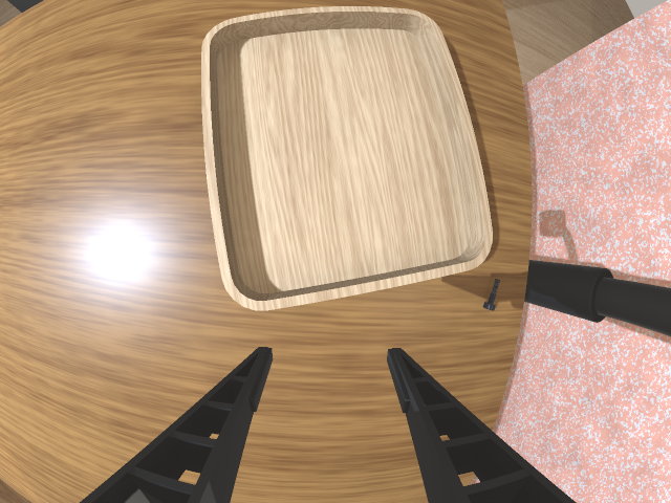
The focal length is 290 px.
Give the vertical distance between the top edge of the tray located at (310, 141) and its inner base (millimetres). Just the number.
32
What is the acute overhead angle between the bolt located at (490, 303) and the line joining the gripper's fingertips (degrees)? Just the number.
73
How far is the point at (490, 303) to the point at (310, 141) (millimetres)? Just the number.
265
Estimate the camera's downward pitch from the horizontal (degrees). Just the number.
83
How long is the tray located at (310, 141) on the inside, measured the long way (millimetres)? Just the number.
282
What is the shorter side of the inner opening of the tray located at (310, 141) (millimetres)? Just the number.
244
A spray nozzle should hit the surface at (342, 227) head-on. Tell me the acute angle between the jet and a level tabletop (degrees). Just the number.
90
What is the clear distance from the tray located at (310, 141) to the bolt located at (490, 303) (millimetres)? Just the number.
49
